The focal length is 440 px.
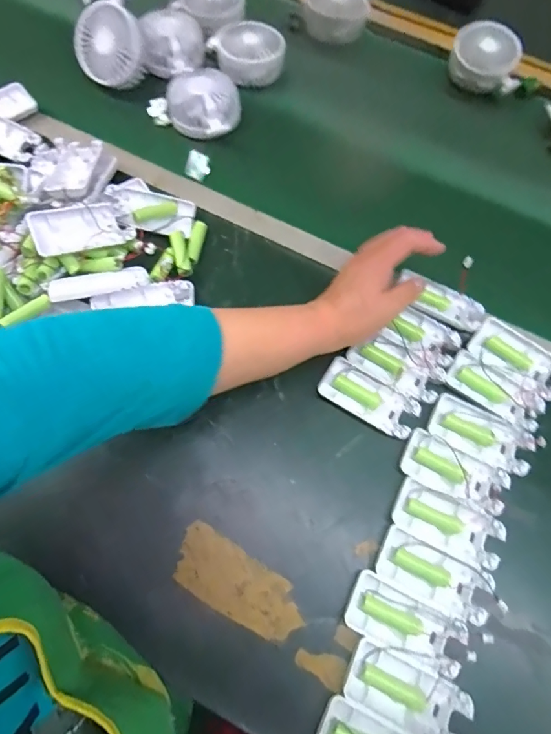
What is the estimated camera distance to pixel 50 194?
1.510 ft

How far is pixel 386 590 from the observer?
36.7cm

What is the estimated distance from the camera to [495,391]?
0.441 meters

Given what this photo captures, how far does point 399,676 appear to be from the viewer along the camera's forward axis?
34.6 centimetres

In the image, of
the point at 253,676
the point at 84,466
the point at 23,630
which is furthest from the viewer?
the point at 84,466

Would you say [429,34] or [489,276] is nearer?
[489,276]

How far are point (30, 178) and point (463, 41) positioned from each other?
0.595 meters

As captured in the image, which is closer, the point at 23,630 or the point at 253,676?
the point at 23,630

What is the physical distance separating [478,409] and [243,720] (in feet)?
1.098

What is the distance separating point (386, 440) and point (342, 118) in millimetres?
459

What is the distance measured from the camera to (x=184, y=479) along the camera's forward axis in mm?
402

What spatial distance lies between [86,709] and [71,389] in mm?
170

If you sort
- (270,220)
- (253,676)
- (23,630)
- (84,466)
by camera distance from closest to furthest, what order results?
(23,630) < (253,676) < (84,466) < (270,220)

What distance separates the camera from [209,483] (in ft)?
1.323

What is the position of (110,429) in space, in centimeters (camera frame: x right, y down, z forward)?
(-11.7, 4.4, 31.1)

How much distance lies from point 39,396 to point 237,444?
191 millimetres

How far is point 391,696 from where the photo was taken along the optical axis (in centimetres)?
34.2

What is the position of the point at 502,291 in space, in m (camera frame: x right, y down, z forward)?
(0.295, -0.098, 0.569)

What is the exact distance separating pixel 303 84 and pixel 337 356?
43.2cm

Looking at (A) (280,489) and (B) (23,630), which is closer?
(B) (23,630)

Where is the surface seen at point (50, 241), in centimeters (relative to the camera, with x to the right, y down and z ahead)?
(-22.6, -12.6, 44.0)

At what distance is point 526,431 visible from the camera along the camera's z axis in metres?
0.418

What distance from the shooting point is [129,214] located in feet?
1.524
